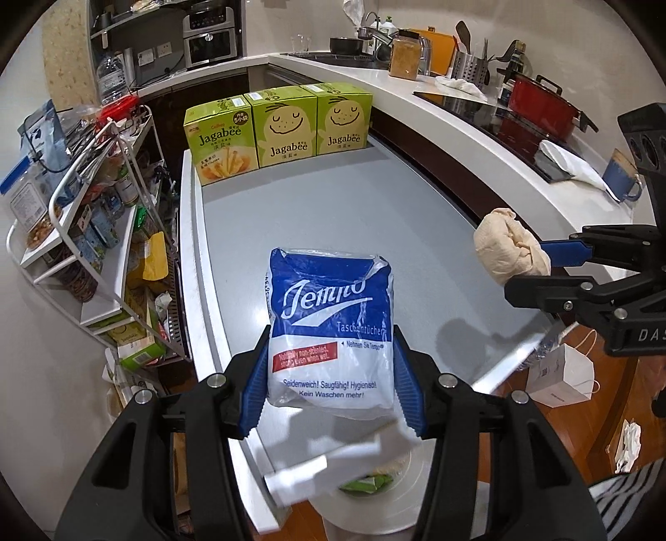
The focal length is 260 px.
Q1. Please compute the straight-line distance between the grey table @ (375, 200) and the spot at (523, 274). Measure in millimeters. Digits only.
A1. 266

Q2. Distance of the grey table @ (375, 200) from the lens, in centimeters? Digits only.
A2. 34.8

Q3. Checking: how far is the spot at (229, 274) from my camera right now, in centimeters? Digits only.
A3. 26.5

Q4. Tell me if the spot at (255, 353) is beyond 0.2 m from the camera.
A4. no

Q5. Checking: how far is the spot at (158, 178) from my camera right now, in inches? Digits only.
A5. 35.9

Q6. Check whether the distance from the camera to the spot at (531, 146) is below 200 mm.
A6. no

